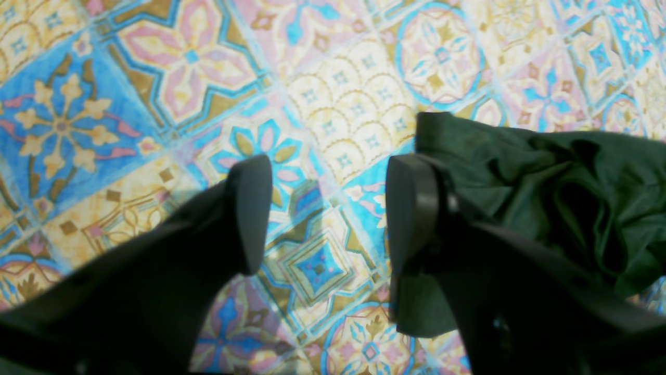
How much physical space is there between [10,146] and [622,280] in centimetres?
49.2

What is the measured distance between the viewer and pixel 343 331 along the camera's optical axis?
23.6 centimetres

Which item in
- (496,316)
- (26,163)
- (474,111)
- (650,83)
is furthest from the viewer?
(650,83)

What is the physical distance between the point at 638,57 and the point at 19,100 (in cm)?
55.6

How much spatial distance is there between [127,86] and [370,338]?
26.3cm

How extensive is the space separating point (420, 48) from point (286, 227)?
0.607 ft

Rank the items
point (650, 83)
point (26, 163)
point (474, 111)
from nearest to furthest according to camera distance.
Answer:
point (26, 163), point (474, 111), point (650, 83)

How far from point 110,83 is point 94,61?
15mm

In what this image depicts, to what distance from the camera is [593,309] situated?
0.157ft

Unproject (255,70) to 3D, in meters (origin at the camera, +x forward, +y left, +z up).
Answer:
(0.204, 0.060, 0.087)

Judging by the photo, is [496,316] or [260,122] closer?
[496,316]

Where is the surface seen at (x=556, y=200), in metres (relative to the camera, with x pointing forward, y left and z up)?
(0.240, -0.186, -0.008)

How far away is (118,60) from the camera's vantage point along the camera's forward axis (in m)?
0.181

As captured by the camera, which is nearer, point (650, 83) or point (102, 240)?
point (102, 240)

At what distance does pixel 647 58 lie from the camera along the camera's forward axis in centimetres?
31.1

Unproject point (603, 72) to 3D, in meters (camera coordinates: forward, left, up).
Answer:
(0.294, -0.280, 0.124)

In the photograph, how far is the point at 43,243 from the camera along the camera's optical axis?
0.177 metres

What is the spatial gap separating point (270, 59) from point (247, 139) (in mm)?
61

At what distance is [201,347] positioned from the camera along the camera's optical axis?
20.6 cm

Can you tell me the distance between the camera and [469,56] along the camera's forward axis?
9.87 inches

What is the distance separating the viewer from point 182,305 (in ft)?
0.237

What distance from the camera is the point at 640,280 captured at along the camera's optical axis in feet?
0.870

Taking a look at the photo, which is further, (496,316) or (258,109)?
(258,109)
